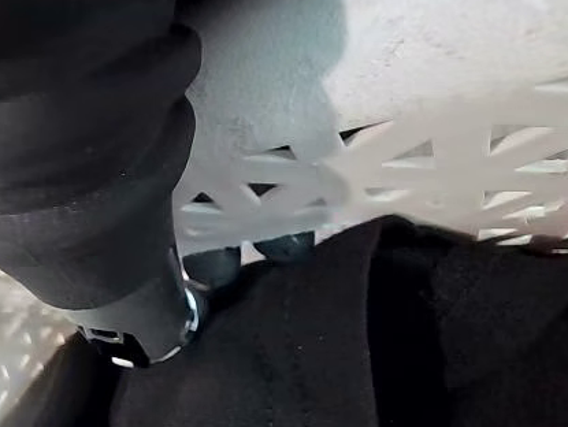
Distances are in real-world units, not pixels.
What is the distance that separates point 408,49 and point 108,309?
2.74 inches

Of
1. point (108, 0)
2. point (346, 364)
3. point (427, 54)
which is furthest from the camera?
point (346, 364)

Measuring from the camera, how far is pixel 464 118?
0.07 m

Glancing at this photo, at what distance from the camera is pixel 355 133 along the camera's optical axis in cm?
7.6

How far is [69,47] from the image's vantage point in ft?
0.14

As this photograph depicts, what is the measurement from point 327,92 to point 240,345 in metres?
0.06

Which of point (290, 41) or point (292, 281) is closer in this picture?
point (290, 41)

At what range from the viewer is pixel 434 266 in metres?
0.11

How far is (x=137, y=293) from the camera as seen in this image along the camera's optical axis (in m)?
0.08

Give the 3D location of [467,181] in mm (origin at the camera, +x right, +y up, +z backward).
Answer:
(38, 7, -88)

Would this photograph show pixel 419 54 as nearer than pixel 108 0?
No

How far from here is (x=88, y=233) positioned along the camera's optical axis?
0.06m

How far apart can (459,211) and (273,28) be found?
63 mm

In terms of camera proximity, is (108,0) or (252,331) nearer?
(108,0)

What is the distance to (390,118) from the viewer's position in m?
0.07

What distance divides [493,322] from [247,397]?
0.193ft

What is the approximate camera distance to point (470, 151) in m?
0.08

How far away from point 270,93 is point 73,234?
3.7 centimetres

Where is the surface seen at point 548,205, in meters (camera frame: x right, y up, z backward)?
(0.061, 0.002, -0.101)

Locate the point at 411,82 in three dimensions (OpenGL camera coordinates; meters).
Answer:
(0.021, 0.021, -0.067)

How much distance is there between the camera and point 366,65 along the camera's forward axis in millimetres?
65

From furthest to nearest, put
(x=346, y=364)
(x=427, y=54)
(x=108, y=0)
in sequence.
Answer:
(x=346, y=364), (x=427, y=54), (x=108, y=0)

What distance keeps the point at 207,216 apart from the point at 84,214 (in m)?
0.04
